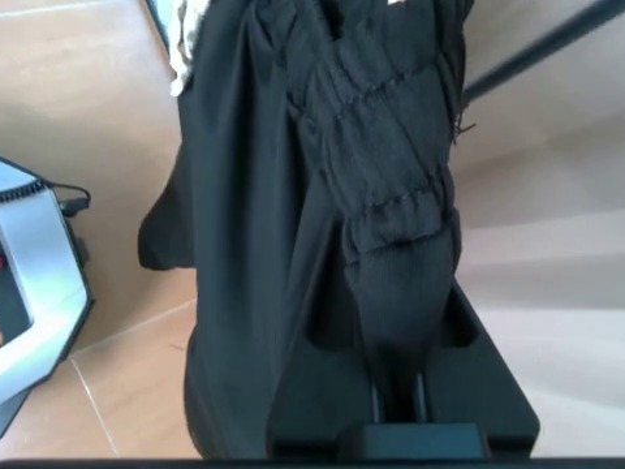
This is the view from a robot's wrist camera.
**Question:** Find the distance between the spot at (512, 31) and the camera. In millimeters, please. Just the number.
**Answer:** 644

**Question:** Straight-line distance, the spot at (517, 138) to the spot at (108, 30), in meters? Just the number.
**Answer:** 1.063

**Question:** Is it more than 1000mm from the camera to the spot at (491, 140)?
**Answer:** no

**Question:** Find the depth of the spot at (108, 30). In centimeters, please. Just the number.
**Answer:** 114.1

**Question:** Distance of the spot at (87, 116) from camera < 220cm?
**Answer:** yes

